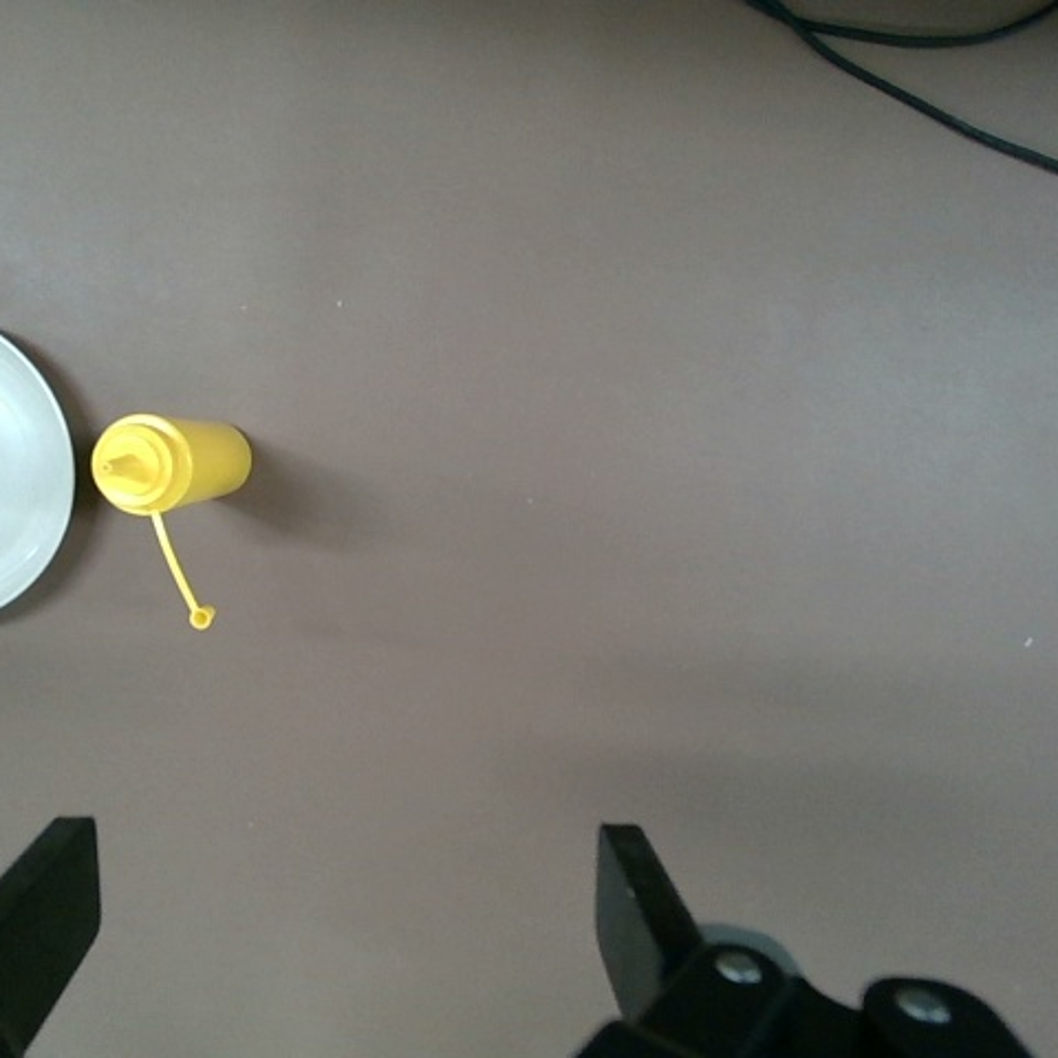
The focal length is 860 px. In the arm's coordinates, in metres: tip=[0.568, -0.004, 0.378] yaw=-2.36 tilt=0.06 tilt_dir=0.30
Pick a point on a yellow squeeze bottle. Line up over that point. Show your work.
Yellow squeeze bottle: pixel (177, 463)
Spot straight below the gripper: (417, 571)
Offset right in the image ~ -0.114 m
Offset up in the image ~ 0.071 m
Image right, in the arm's axes = (cos(yaw), sin(yaw)) = (cos(-2.36), sin(-2.36)) = (-0.710, -0.704)
Image up, in the arm's axes = (-sin(yaw), cos(yaw)) = (0.704, -0.710)
Move = offset right * image right + offset up * image up = -0.114 * (-0.710, -0.704) + 0.071 * (0.704, -0.710) = (0.131, 0.030) m
New position = tip + move = (0.568, -0.004) + (0.131, 0.030) = (0.699, 0.026) m
Length of the move = sqrt(0.131**2 + 0.030**2) = 0.134 m
Lined up already (within 0.02 m)? 0.134 >= 0.02, so no
